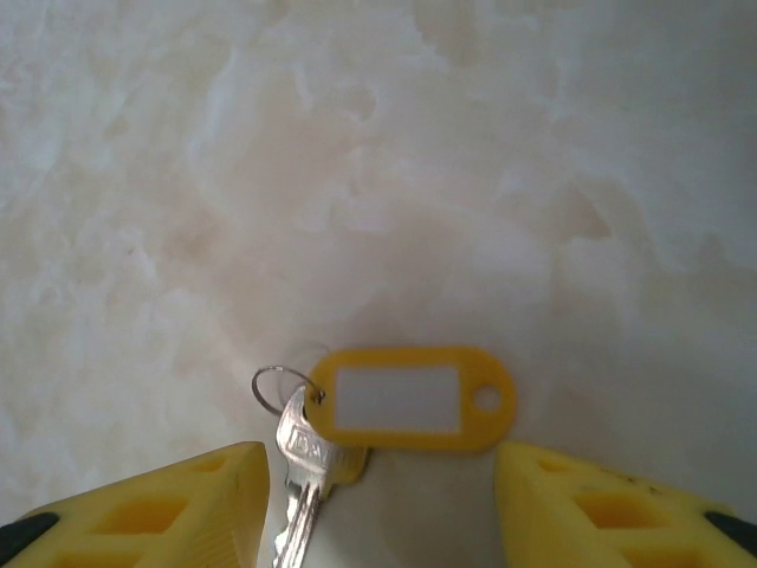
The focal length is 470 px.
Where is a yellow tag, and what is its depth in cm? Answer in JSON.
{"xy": [440, 399], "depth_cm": 10.4}
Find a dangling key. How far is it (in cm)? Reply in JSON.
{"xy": [322, 464], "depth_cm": 11.3}
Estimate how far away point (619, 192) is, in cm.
9.6
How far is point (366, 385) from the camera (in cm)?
11.0
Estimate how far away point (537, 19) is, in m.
0.112
